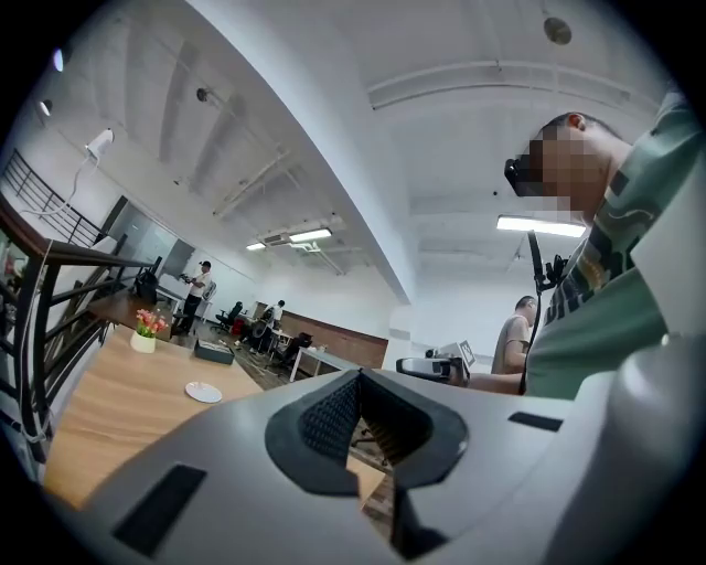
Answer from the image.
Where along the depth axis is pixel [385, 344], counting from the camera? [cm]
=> 324.4cm
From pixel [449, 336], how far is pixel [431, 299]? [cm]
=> 76.6cm
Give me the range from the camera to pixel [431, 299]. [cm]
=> 308.1cm
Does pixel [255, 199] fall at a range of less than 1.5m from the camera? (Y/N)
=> N
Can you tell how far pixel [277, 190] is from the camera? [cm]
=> 307.9cm
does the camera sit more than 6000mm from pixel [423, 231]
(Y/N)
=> N
